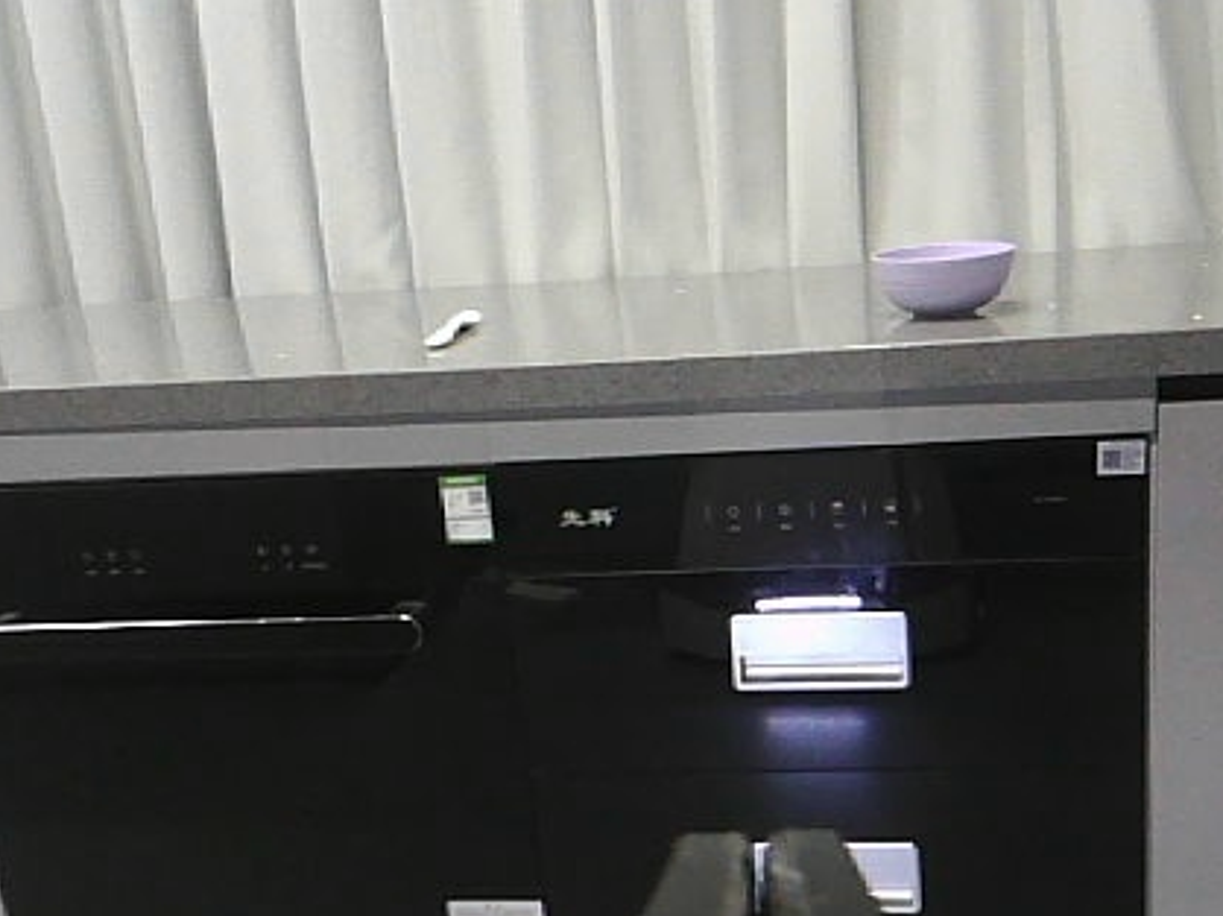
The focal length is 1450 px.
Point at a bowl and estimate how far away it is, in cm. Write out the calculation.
Pixel: (928, 279)
Edge pixels: (879, 278), (1005, 278)
Size in pixels = 1005 - 879 = 126 px
Actual size ≈ 11.1 cm
Distance = focal length * actual size / size in pixels = 1450 * 11.1 / 126 = 127.7 cm
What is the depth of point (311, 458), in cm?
131.9
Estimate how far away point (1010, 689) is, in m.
1.307
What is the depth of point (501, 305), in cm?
166.3
